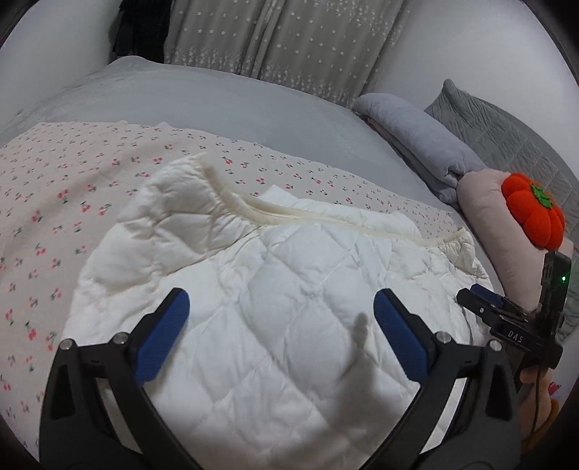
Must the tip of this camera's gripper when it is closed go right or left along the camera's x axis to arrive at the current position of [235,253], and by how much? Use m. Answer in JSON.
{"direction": "left", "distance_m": 0.034}

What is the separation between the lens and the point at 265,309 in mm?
130

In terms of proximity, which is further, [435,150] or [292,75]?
[292,75]

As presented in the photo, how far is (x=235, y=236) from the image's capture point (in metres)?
0.18

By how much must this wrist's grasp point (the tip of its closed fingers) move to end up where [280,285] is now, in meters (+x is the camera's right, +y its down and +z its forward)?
(0.001, 0.002, 0.012)

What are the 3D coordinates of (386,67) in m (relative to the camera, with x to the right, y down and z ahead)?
(1.258, -1.902, 1.855)

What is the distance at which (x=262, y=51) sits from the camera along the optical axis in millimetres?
1513

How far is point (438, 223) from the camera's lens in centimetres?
46.4

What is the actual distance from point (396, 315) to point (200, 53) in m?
2.21

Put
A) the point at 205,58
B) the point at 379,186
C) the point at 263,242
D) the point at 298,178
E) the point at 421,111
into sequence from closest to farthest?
the point at 263,242, the point at 298,178, the point at 379,186, the point at 421,111, the point at 205,58

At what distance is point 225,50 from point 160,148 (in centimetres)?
191.0

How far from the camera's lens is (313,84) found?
1.94 meters

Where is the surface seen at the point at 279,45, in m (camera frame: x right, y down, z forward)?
(0.002, -1.699, 1.520)

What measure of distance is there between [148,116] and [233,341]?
446 mm

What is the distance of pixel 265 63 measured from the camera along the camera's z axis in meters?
1.64

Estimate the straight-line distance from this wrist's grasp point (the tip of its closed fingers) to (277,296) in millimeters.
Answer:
9

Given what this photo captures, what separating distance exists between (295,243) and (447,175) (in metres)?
0.77

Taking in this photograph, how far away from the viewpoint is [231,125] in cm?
42.2

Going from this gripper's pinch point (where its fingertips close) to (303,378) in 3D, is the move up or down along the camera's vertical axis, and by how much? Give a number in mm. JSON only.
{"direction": "down", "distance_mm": 48}

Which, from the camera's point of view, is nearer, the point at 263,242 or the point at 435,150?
the point at 263,242

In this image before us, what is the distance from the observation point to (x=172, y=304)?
0.10 meters

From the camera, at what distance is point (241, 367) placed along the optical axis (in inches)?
4.06

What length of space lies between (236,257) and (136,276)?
0.249ft

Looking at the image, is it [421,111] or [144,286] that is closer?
[144,286]

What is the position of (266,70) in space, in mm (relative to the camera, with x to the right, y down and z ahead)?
(-117, -1494, 1693)

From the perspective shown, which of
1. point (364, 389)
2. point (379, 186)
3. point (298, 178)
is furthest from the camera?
point (379, 186)

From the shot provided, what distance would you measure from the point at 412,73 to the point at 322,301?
250.9 cm
